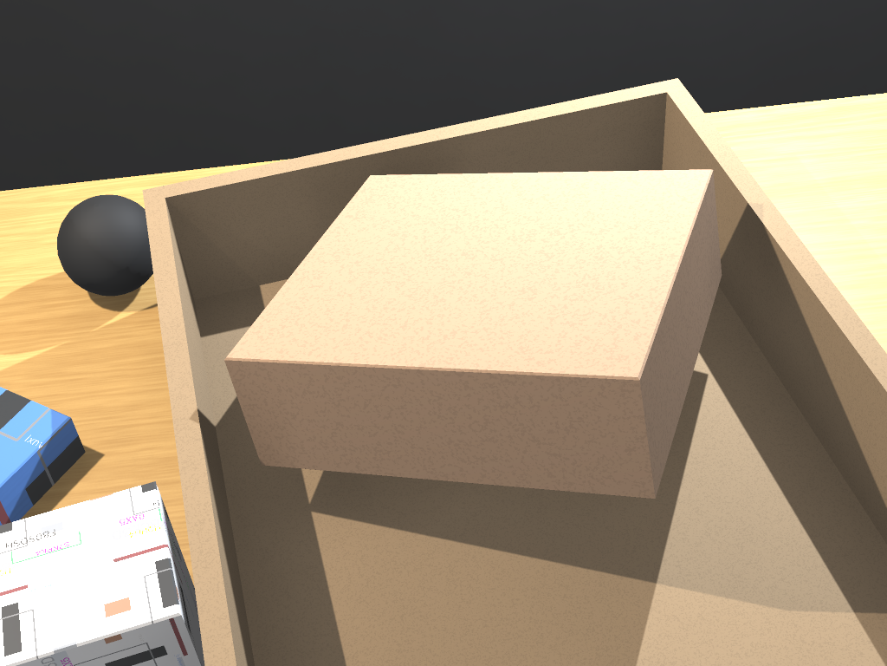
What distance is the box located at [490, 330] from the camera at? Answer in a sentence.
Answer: It's about 0.504 m away.
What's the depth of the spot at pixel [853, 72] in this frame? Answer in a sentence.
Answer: It's roughly 1.064 m from the lens.
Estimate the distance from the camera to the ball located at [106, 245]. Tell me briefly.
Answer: 0.662 m from the camera.
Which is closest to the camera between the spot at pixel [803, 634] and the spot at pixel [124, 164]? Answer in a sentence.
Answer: The spot at pixel [803, 634] is nearer the lens.
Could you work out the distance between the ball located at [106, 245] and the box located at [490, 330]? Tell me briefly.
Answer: Roughly 0.260 m in a straight line.
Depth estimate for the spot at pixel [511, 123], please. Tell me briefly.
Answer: Maybe 0.666 m.
